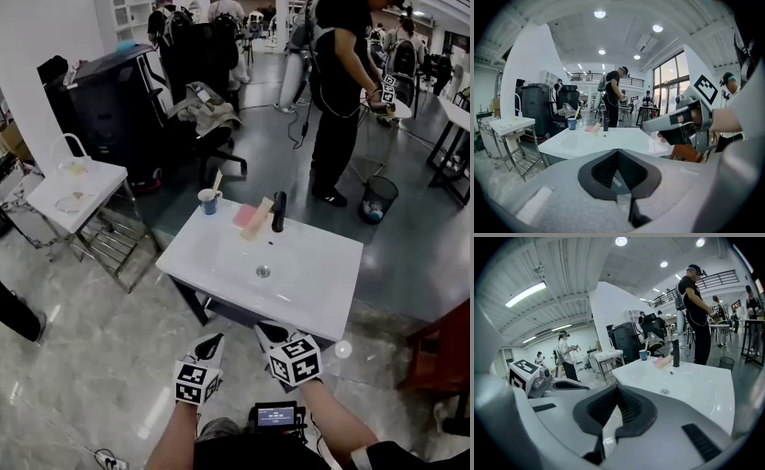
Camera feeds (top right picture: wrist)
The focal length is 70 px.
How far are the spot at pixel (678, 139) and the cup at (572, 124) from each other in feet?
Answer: Around 2.1 ft, point to point.
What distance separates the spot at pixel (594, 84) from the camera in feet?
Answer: I'd estimate 18.5 ft.
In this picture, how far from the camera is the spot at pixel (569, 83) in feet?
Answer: Roughly 11.7 ft from the viewpoint.
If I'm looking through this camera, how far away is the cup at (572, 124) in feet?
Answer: It's about 1.6 ft away.
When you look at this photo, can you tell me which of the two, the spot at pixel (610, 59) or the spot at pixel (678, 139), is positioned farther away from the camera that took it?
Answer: The spot at pixel (610, 59) sits farther back.
